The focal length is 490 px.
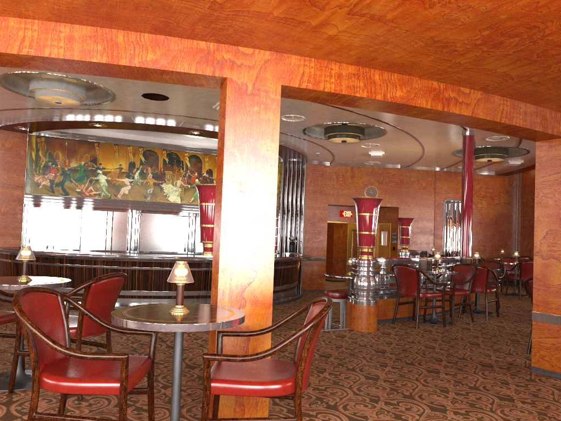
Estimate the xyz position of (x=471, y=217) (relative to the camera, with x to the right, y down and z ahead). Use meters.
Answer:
(3.59, 0.14, 9.19)

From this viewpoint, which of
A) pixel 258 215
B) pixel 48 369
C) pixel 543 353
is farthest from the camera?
pixel 543 353

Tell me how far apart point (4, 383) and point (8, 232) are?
27.0ft

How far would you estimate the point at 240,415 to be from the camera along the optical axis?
114 inches

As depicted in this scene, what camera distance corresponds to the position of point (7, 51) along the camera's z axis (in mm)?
2685

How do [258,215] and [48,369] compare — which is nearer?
[48,369]

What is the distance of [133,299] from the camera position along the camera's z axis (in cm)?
921

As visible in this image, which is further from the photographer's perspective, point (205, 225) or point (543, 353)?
point (205, 225)

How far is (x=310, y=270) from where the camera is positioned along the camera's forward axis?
1357 centimetres

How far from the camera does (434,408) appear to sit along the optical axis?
327 cm

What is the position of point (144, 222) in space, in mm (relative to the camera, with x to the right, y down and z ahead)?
(-3376, 296, 12170)

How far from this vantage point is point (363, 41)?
2.83 metres

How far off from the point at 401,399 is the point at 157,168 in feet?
32.3

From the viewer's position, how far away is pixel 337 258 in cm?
1688

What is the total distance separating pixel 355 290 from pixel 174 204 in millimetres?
7259

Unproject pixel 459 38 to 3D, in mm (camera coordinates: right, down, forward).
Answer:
(995, -956, 2743)

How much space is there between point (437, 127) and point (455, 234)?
6.11 m

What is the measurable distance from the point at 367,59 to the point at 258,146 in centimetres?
89

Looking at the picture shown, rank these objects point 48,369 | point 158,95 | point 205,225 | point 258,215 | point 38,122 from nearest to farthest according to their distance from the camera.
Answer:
point 48,369 → point 258,215 → point 205,225 → point 158,95 → point 38,122

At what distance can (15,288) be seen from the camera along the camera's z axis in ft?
10.7

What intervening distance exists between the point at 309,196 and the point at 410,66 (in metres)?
10.4

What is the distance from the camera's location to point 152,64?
2842 mm

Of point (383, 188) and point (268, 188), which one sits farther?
point (383, 188)
